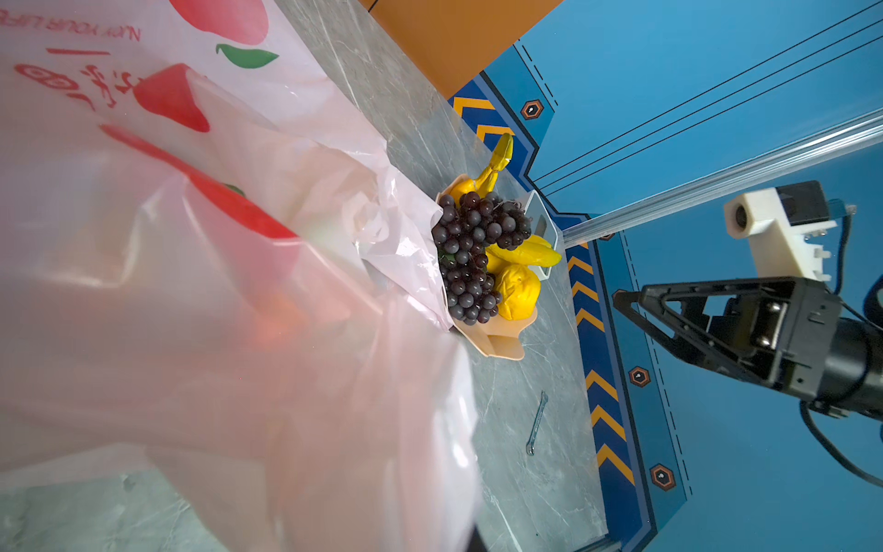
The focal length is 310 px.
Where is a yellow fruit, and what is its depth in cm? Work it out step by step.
Location: (519, 286)
Opposite edges: (511, 320), (522, 265)
Size in the image = √((522 − 511)² + (320 − 265)²) = 56 px
Physical size ≈ 8.0 cm
Distance = focal length × physical size / size in the image = 310 × 8.0 / 56 = 44.3 cm
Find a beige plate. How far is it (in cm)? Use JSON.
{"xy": [495, 336], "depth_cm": 46.0}
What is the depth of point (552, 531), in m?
0.50
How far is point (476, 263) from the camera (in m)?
0.41
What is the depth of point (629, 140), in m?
0.70
